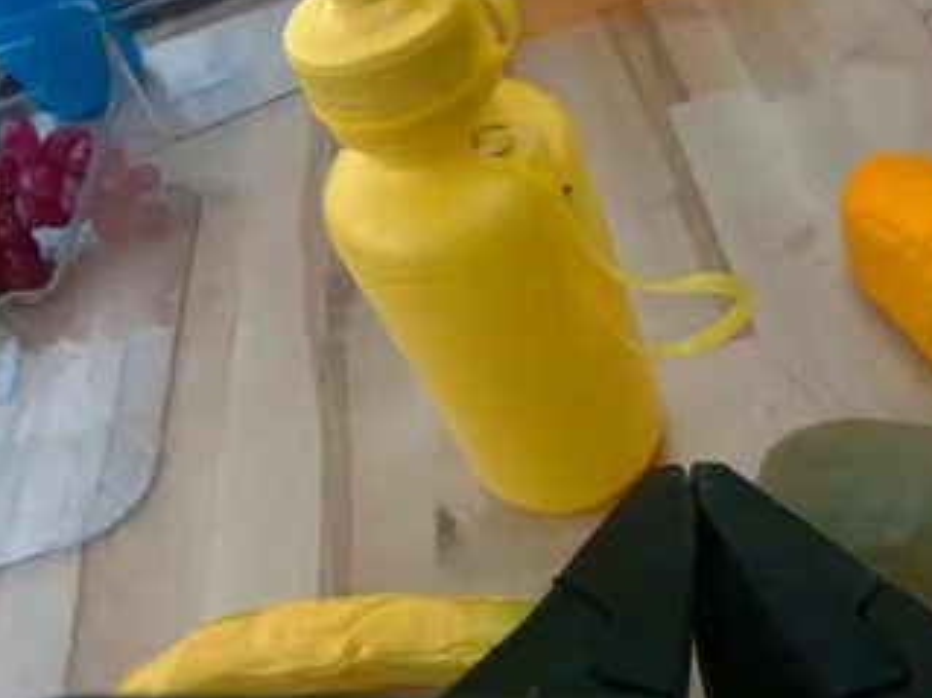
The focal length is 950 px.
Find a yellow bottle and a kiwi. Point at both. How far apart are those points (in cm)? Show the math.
Yellow bottle: at (466, 264), depth: about 23.5 cm
Kiwi: at (889, 500), depth: about 25.5 cm
Difference across the image: about 12.8 cm
Depth difference = 25.5 - 23.5 = 2.0 cm
Distance = sqrt(difference across the image^2 + depth difference^2) = sqrt(12.8^2 + 2.0^2) = 13.0 cm
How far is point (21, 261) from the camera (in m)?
0.479
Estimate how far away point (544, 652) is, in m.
0.063
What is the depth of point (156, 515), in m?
0.371
